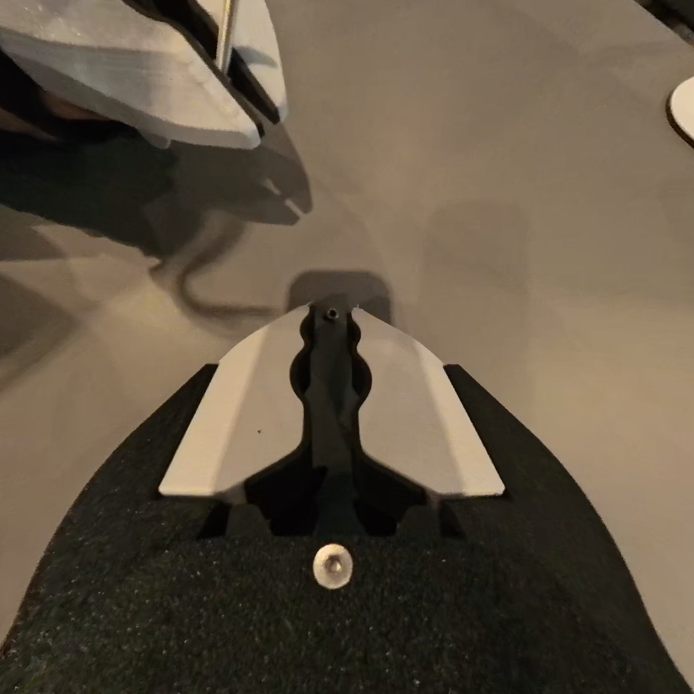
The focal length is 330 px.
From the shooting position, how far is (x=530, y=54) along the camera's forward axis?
0.208 m

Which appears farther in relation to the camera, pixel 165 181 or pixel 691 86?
pixel 691 86

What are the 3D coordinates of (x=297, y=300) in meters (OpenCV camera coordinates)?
(-0.024, -0.022, 0.153)

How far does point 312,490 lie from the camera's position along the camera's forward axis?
13.2 centimetres

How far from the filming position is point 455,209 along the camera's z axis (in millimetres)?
173

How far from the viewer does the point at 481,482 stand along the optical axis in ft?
0.217

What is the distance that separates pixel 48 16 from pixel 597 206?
225 mm

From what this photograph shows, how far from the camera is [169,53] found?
0.225 ft

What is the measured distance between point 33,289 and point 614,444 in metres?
0.263

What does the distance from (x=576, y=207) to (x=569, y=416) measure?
111 millimetres

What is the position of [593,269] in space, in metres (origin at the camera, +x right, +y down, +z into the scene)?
(0.121, -0.039, 0.168)

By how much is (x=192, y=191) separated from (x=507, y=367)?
0.175 m

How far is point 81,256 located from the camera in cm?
15.1

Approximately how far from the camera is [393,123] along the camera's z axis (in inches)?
7.32

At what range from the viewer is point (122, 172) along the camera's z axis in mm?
164

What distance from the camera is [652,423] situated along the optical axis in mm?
149

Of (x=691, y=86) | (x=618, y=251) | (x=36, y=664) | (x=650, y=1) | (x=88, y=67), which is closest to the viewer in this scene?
(x=36, y=664)

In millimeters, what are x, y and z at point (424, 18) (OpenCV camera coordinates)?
(50, -214, 212)

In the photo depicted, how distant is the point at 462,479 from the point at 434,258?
12.1cm

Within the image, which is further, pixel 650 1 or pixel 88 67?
pixel 650 1

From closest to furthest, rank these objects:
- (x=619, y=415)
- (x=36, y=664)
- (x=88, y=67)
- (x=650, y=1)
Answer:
1. (x=36, y=664)
2. (x=88, y=67)
3. (x=619, y=415)
4. (x=650, y=1)

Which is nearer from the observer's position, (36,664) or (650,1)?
(36,664)

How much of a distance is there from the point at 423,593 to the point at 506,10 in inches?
12.76
